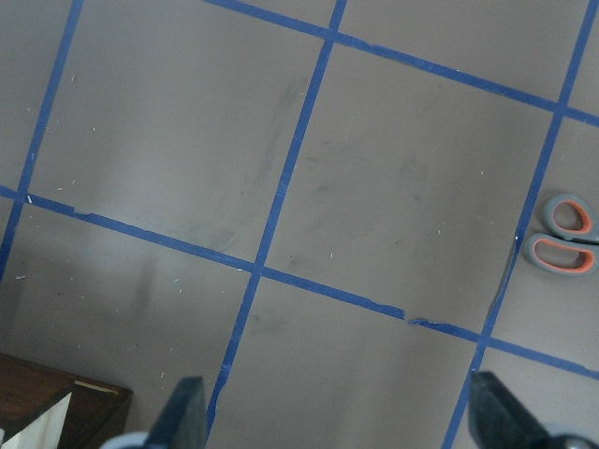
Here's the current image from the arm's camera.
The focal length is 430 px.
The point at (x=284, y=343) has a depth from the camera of 0.434 m.
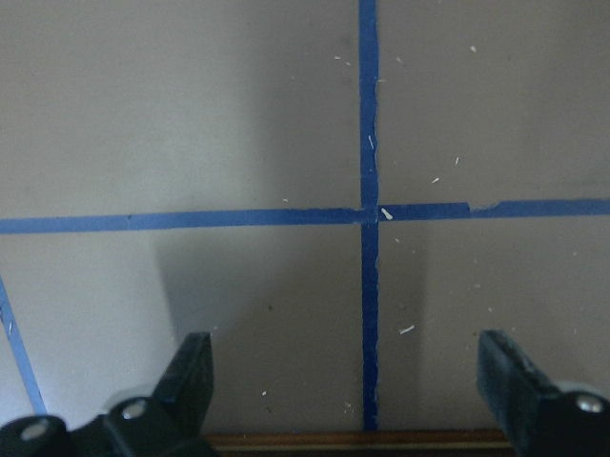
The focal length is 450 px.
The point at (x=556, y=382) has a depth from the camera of 0.282 m.
